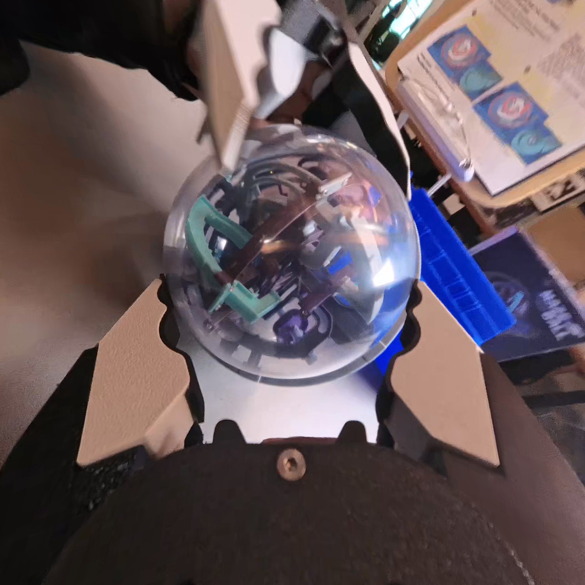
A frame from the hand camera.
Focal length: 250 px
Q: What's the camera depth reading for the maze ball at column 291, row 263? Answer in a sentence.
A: It's roughly 112 millimetres from the lens.
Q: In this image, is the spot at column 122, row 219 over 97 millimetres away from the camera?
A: yes
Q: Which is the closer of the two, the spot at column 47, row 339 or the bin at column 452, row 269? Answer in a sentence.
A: The spot at column 47, row 339 sits closer.
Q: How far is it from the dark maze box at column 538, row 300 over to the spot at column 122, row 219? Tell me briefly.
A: Approximately 492 millimetres.
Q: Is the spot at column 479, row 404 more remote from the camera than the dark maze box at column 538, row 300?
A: no
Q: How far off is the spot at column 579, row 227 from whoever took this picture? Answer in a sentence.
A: The depth is 1140 millimetres.
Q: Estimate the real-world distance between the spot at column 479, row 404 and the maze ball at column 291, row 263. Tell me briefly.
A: Approximately 81 millimetres.
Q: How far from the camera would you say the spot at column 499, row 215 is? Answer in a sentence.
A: I'd say 1386 millimetres.
